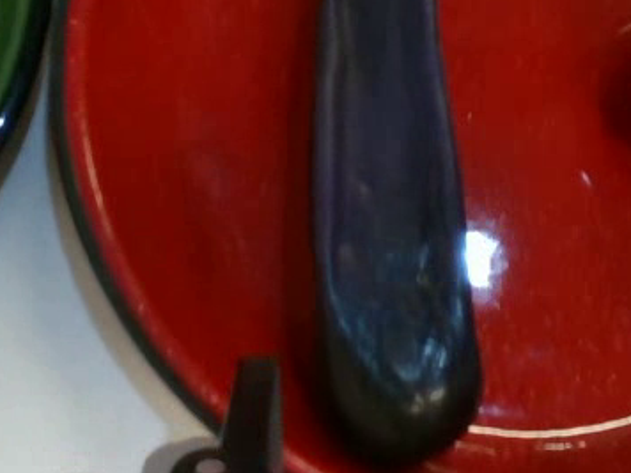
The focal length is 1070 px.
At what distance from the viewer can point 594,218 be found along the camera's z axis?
29.6cm

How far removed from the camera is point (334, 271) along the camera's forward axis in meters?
0.262

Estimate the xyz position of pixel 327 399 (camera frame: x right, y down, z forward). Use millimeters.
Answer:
(3, 40, 266)

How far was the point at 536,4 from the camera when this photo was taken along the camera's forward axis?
0.309 metres

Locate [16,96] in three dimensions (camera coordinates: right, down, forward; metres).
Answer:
(-0.075, -0.035, 0.268)

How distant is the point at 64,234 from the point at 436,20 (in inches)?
4.54

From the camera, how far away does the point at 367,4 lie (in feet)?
0.906

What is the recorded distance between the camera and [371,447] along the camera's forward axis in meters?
0.258

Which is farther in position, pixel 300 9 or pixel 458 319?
pixel 300 9

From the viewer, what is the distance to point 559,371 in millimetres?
285

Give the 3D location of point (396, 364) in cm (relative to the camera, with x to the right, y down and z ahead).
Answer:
(1.9, 3.0, 25.6)

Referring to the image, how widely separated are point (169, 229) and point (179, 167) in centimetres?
1.9

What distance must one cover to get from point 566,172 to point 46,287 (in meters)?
0.145

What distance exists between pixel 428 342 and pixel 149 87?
4.00 inches

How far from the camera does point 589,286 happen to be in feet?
0.955

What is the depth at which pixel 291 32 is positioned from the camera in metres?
0.303

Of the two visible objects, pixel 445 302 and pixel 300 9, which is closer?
pixel 445 302

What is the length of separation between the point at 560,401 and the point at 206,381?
95mm

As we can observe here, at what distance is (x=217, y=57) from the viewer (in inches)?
11.77

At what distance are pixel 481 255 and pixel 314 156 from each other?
5.5cm
